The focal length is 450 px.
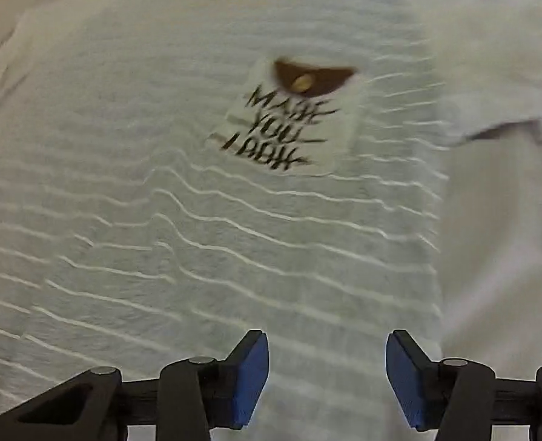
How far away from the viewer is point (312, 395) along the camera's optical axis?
0.19 metres

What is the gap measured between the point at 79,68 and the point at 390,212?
32.9 centimetres

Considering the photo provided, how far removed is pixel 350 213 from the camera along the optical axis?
0.24m

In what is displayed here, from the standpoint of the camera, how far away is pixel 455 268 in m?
0.22

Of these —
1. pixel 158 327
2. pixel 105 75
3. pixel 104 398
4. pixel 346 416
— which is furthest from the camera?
pixel 105 75

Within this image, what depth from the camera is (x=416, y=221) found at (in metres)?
0.23

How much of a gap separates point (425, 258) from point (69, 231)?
221 millimetres

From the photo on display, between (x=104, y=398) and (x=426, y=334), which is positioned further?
(x=426, y=334)

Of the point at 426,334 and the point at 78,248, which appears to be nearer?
the point at 426,334

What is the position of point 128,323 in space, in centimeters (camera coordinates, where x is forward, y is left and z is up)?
(23.0, 7.8, -5.5)

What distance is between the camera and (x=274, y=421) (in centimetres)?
18.6

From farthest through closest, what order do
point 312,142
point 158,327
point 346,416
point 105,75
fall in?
1. point 105,75
2. point 312,142
3. point 158,327
4. point 346,416

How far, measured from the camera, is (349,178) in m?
0.26

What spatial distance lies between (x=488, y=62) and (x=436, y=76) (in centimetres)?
4.6

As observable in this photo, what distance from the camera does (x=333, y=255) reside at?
230 mm

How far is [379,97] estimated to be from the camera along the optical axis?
11.66 inches

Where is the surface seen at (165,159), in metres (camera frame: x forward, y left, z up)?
(0.298, 0.072, 0.041)

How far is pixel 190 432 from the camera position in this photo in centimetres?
6.6

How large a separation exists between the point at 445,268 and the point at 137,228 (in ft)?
0.59

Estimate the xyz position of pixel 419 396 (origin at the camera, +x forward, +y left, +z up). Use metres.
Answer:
(0.086, -0.031, -0.037)

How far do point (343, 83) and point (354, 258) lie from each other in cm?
14.7

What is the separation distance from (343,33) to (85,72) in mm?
238
